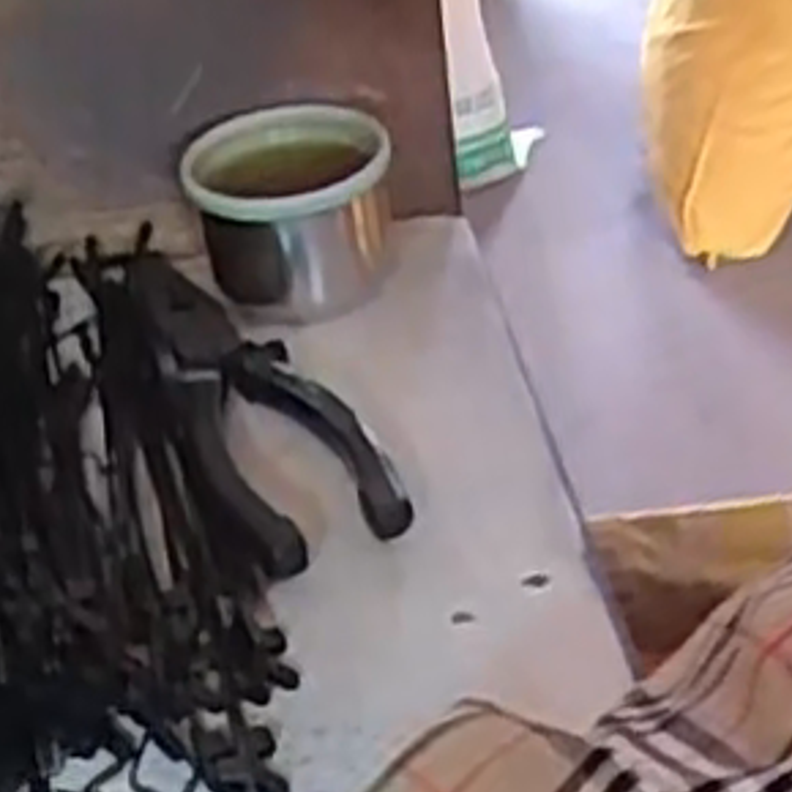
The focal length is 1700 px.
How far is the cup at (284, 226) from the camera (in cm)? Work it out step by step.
Edges: (284, 103), (284, 323)
Real size parallel to the image plane ≈ 7.6 cm
Apparent size = 323 - 103 = 220 px
Distance from the camera = focal length × real size / apparent size = 1700 × 7.6 / 220 = 58.7 cm
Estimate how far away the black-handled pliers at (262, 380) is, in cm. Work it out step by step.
Edges: (128, 257), (409, 527)
Real size parallel to the image plane ≈ 12.4 cm
Apparent size = √((409 - 128)² + (527 - 257)²) = 390 px
Distance from the camera = focal length × real size / apparent size = 1700 × 12.4 / 390 = 54.1 cm
